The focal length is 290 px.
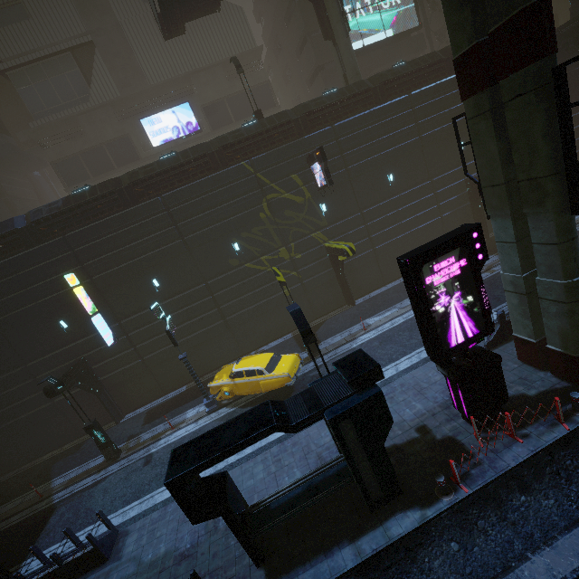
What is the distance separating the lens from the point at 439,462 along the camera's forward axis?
8.55m

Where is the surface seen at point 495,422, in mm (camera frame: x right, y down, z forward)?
(5982, 3878, 8414)

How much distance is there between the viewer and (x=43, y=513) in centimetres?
1371

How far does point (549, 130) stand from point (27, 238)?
23861 millimetres

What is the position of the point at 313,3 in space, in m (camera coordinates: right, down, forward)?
(1.74, -20.72, 20.95)

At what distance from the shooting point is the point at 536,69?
21.3ft

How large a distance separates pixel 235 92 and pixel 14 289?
27280mm

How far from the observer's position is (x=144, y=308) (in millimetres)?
18906

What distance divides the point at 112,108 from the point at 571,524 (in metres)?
41.0

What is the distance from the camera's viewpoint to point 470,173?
22.1m

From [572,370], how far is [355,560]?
8.33 m

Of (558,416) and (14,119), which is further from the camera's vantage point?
(14,119)

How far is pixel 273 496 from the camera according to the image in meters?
8.62

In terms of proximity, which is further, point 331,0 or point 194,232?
point 331,0

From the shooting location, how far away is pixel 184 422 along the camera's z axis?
16.0 meters

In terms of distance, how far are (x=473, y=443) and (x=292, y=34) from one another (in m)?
38.0

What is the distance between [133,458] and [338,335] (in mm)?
12936

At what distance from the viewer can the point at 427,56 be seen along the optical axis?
2066cm

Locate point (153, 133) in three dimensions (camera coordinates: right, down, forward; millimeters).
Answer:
(-14036, -16088, 29844)

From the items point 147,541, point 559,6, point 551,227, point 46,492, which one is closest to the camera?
point 551,227

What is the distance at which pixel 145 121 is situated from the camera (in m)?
29.5

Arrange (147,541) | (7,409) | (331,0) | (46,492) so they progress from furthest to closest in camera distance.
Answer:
1. (331,0)
2. (7,409)
3. (46,492)
4. (147,541)

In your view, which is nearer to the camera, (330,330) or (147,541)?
(147,541)
